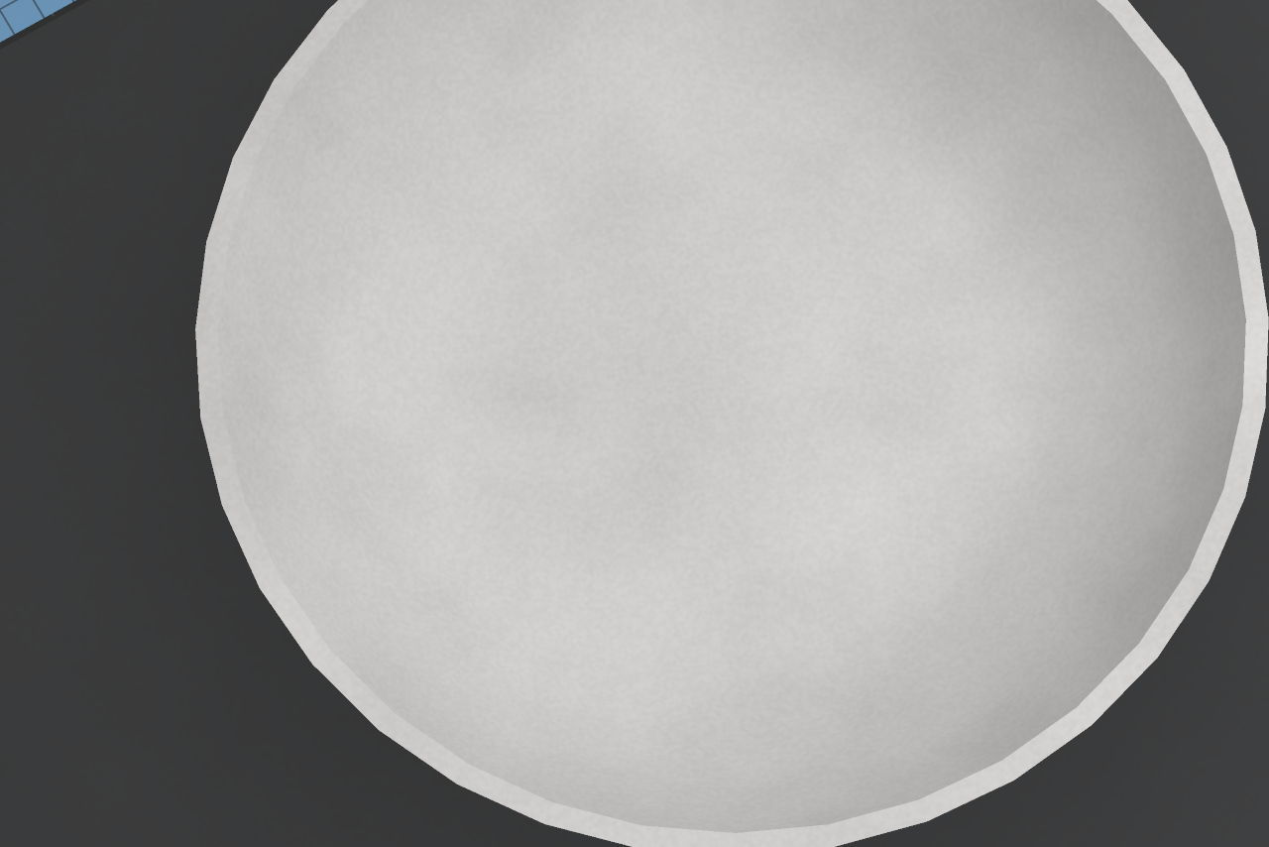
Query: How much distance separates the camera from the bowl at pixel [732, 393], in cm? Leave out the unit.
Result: 51.3
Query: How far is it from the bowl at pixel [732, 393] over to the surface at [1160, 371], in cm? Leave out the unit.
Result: 5.9
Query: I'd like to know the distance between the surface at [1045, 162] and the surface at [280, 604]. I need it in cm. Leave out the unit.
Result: 12.5
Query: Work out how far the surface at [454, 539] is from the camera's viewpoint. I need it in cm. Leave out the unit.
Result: 50.6
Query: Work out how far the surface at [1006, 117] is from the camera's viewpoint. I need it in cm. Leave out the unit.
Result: 51.7
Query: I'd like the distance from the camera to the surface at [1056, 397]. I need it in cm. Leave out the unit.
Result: 51.0
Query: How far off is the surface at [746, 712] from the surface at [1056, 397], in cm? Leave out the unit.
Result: 6.2
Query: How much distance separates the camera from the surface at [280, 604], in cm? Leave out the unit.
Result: 48.2
